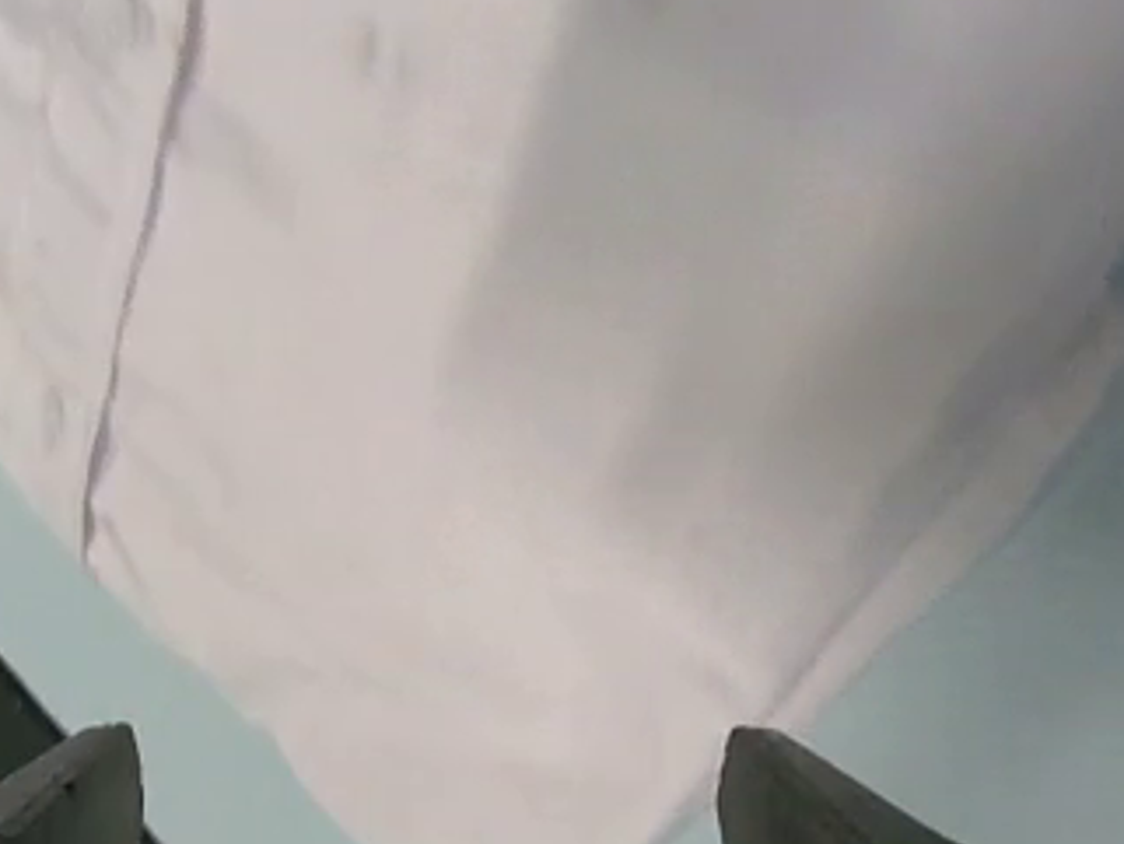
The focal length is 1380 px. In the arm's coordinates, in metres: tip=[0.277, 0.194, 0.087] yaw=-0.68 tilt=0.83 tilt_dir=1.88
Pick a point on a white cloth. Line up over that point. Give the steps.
White cloth: at (512, 218)
Where the gripper would land: (718, 578)
Error right in the picture: about -0.031 m
Error up in the picture: about 0.045 m
Picture right, in the arm's axes = (cos(yaw), sin(yaw)) = (cos(-0.68), sin(-0.68)) = (0.778, -0.629)
Picture up, in the arm's axes = (-sin(yaw), cos(yaw)) = (0.629, 0.778)
Move = error right * picture right + error up * picture up = -0.031 * (0.778, -0.629) + 0.045 * (0.629, 0.778) = (0.004, 0.055) m
Goal = tip + move = (0.277, 0.194) + (0.004, 0.055) = (0.281, 0.249) m
Distance to move = sqrt(0.004^2 + 0.055^2) = 0.055 m
Already lined up (within 0.02 m)? 0.055 >= 0.02, so no
